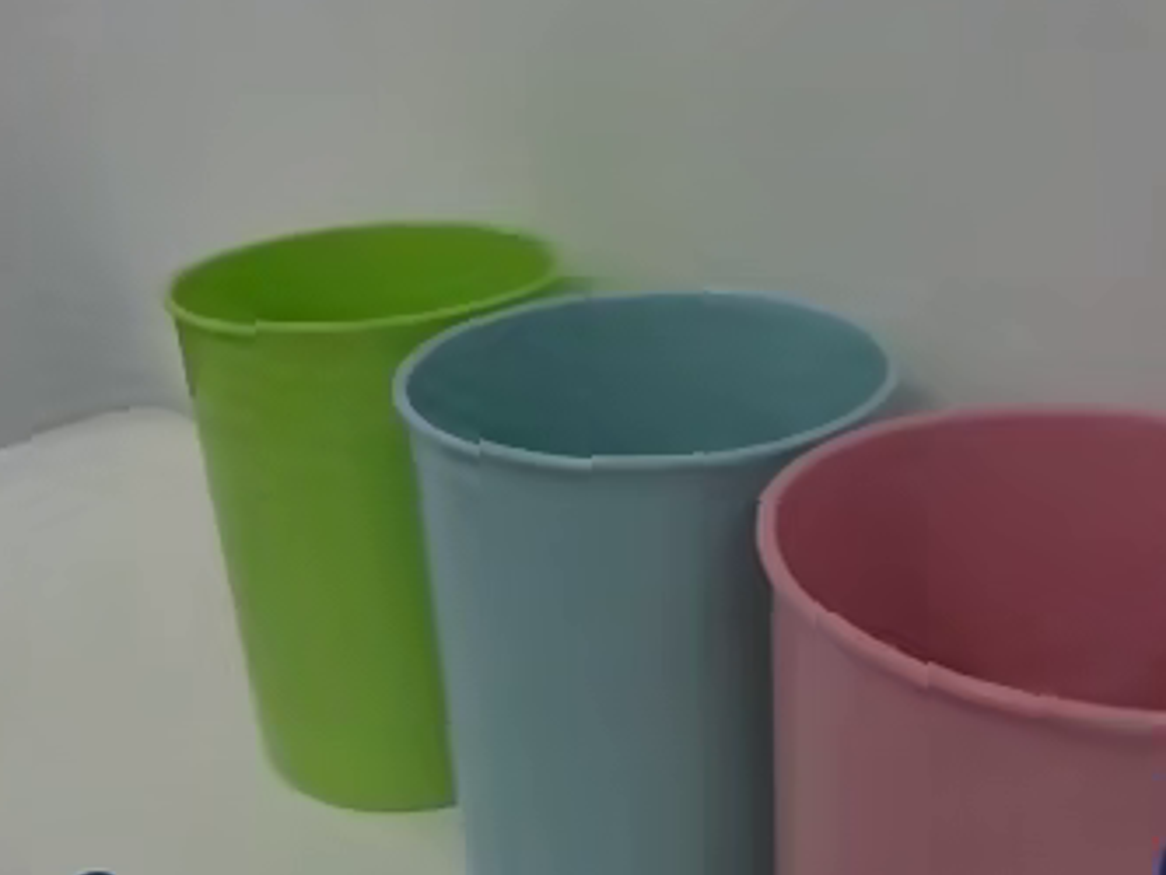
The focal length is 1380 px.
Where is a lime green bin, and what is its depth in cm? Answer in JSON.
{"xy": [288, 372], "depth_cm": 50.8}
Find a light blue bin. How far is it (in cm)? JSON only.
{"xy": [604, 614], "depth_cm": 40.1}
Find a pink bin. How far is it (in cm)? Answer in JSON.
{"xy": [989, 698], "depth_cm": 26.6}
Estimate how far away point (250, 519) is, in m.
0.554
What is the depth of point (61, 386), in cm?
125.7
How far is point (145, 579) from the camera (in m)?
0.818
